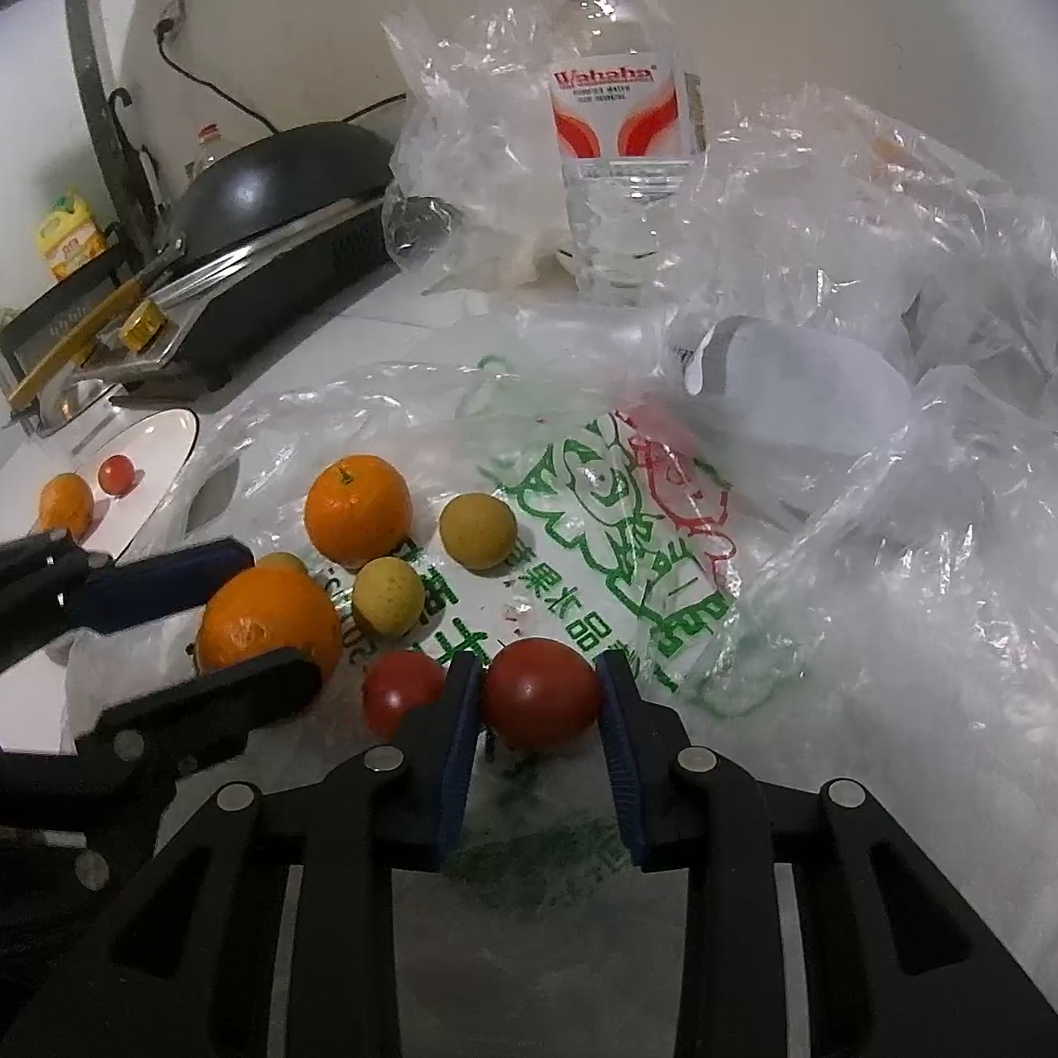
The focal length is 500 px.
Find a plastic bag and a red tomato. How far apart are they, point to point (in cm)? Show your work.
Plastic bag: at (940, 644), depth ≈ 9.0 cm
Red tomato: at (542, 692), depth ≈ 10.5 cm
Difference in the image plane ≈ 9.6 cm
Depth difference = 10.5 − 9.0 = 1.5 cm
Straight-line distance = √(difference in the image plane² + depth difference²) = √(9.6² + 1.5²) = 9.7 cm
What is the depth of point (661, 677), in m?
0.133
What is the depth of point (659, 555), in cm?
15.3
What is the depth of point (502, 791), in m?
0.118
